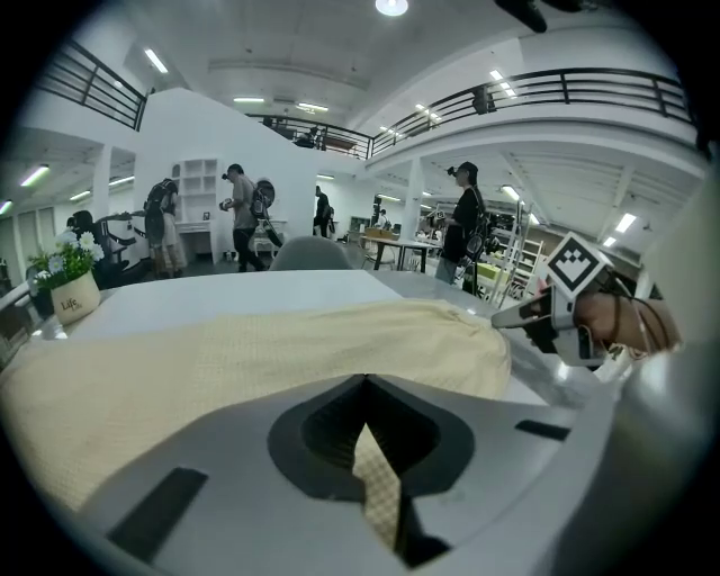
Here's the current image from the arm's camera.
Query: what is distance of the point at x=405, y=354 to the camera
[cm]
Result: 20.4 centimeters
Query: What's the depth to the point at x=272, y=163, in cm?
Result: 262.2 centimeters
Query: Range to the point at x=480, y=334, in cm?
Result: 24.7 centimeters
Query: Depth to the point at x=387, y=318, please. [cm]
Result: 27.2 centimeters
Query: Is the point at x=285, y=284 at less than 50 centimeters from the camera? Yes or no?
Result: yes
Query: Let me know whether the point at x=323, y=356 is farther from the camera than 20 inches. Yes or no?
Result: no
